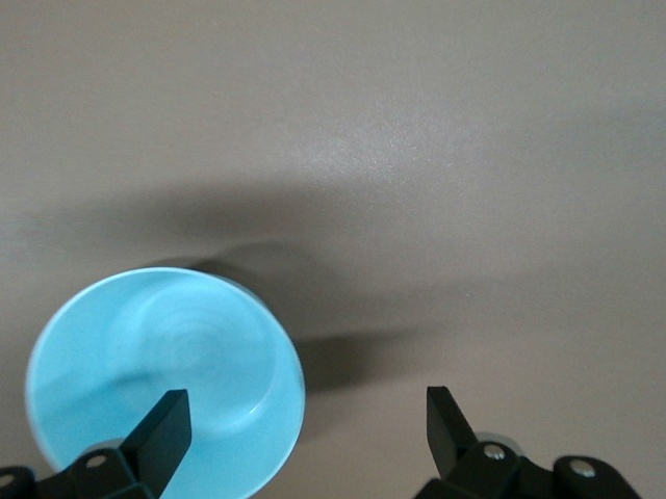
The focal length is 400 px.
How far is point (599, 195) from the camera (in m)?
0.23
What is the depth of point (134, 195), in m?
0.21
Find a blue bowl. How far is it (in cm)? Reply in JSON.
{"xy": [144, 333], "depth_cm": 22.0}
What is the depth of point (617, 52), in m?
0.21
